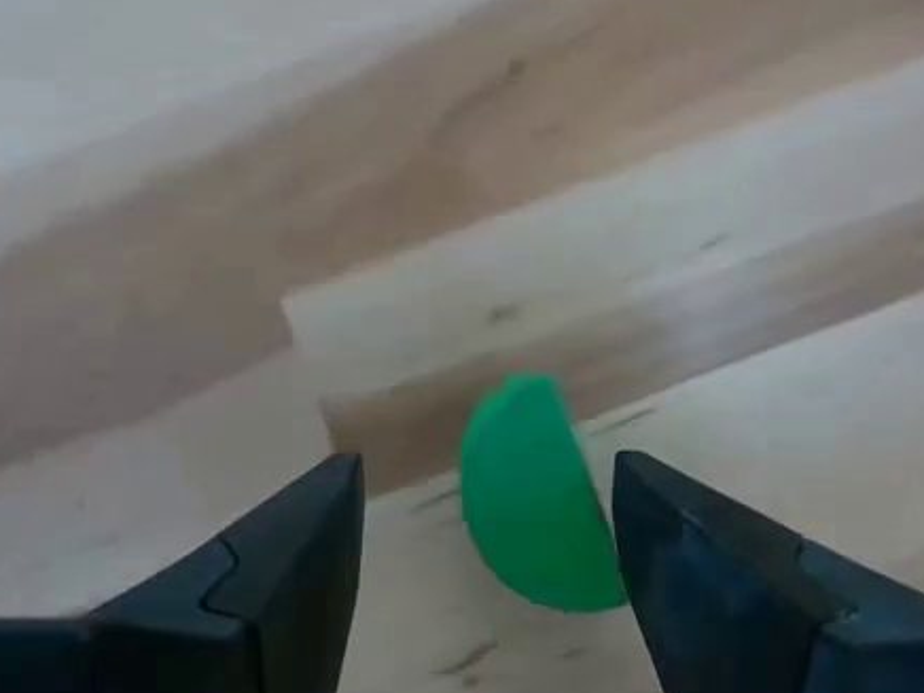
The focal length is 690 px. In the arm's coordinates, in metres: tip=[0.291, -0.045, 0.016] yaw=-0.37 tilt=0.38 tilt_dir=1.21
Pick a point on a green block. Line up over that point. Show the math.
Green block: pixel (539, 499)
Where the gripper would land: (495, 485)
Error right in the picture ≈ 0.007 m
Error up in the picture ≈ -0.002 m
Picture right, in the arm's axes = (cos(yaw), sin(yaw)) = (cos(-0.37), sin(-0.37)) = (0.932, -0.362)
Picture up, in the arm's axes = (-sin(yaw), cos(yaw)) = (0.362, 0.932)
Move = error right × picture right + error up × picture up = 0.007 × (0.932, -0.362) + (-0.002) × (0.362, 0.932) = (0.006, -0.004) m
New position = tip + move = (0.291, -0.045) + (0.006, -0.004) = (0.297, -0.049) m
Length of the move = √(0.006² + (-0.004)²) = 0.007 m
Lined up already (within 0.02 m)? 0.007 < 0.02, so yes
